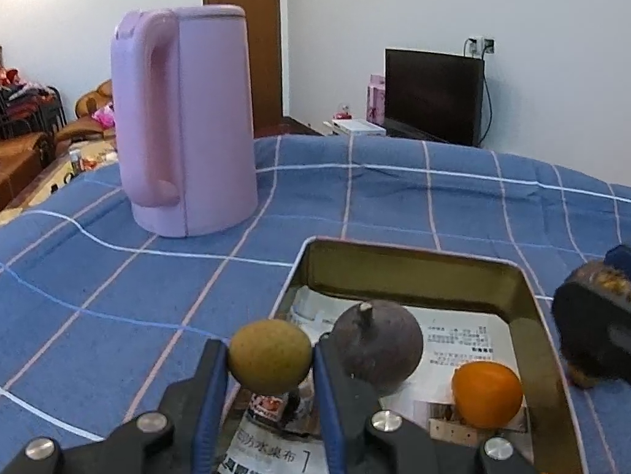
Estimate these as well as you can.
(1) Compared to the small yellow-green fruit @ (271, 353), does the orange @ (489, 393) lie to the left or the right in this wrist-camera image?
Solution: right
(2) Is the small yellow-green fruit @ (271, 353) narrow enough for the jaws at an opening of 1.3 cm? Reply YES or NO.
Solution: NO
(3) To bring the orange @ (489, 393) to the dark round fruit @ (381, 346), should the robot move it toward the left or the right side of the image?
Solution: left
